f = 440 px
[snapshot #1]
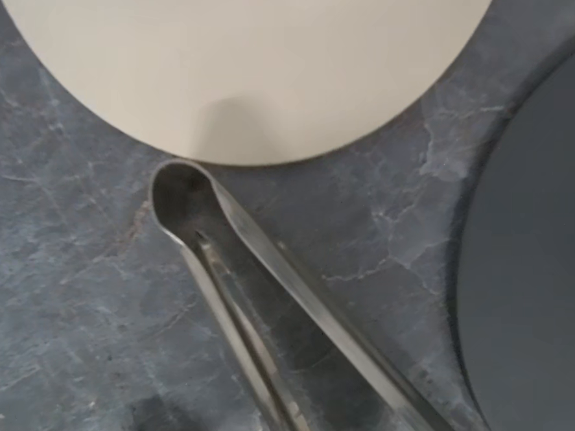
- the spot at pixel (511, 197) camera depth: 113 millimetres
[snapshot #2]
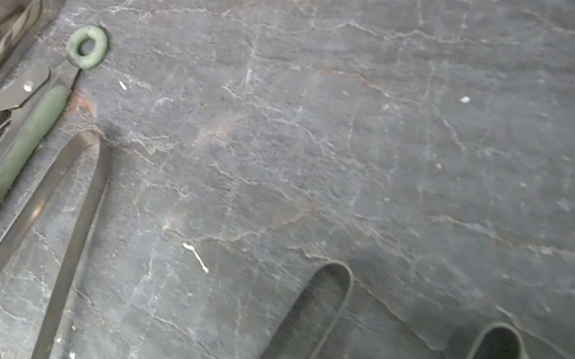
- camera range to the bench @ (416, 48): 212 millimetres
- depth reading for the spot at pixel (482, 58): 210 millimetres
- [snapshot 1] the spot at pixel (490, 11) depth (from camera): 119 millimetres
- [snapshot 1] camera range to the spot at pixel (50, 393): 127 millimetres
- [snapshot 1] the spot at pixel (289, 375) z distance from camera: 121 millimetres
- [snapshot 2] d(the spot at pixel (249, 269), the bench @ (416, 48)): 113 millimetres
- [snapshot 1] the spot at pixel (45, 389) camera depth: 127 millimetres
